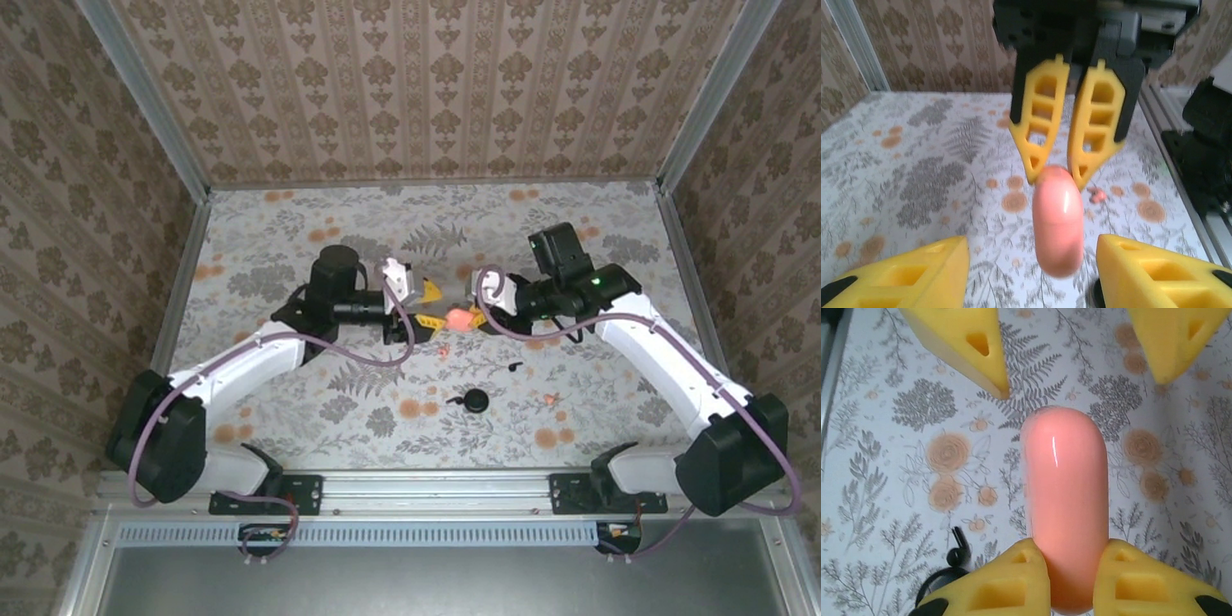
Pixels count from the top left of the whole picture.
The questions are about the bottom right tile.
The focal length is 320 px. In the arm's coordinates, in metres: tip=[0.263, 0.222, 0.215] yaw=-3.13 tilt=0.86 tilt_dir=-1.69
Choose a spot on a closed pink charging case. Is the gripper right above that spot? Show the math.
Closed pink charging case: pixel (1065, 487)
Going straight down, the gripper lands at: (1070, 560)
Offset right in the picture: about -0.005 m
Offset up in the picture: about 0.015 m
Picture right, in the arm's axes = (cos(yaw), sin(yaw)) = (cos(-3.13), sin(-3.13)) = (-1.000, -0.012)
Picture up, in the arm's axes = (-sin(yaw), cos(yaw)) = (0.012, -1.000)
Move = offset right * picture right + offset up * picture up = -0.005 * (-1.000, -0.012) + 0.015 * (0.012, -1.000) = (0.005, -0.015) m
Target = tip + move = (0.263, 0.222) + (0.005, -0.015) = (0.268, 0.207) m
Length of the move = sqrt(0.005^2 + (-0.015)^2) = 0.016 m
Lined up (within 0.02 m)? 0.016 < 0.02, so yes
